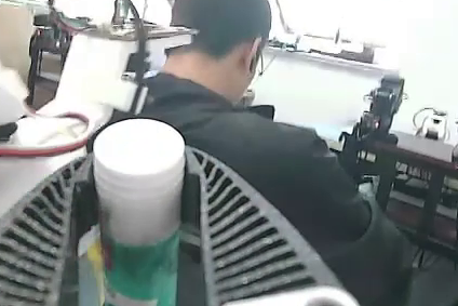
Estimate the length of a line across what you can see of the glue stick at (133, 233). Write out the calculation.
Real span ≈ 2.0 cm
Endpoints: (100, 233), (178, 233)
Apparent span = 178 - 100 = 78 px
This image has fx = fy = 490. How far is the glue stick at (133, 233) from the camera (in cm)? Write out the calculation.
Depth = focal length × real span / apparent span = 490 × 2.0 / 78 = 12.6 cm
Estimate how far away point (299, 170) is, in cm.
64.7
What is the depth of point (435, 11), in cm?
224.6
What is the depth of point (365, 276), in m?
0.641
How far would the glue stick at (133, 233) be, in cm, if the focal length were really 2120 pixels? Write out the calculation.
Depth = focal length × real span / apparent span = 2120 × 2.0 / 78 = 54.4 cm
